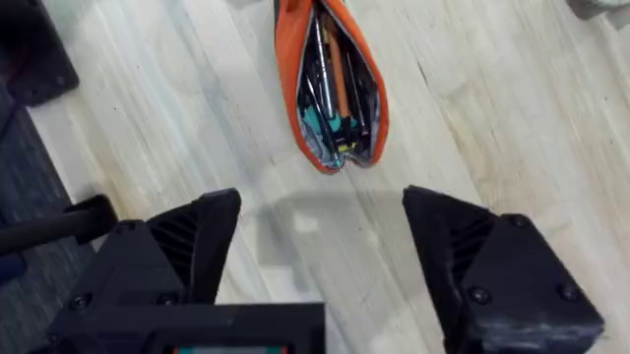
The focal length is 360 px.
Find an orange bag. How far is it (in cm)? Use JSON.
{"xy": [333, 87], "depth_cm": 39.9}
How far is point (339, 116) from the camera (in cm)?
40.6
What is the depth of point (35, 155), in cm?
115.8
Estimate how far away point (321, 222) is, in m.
0.436
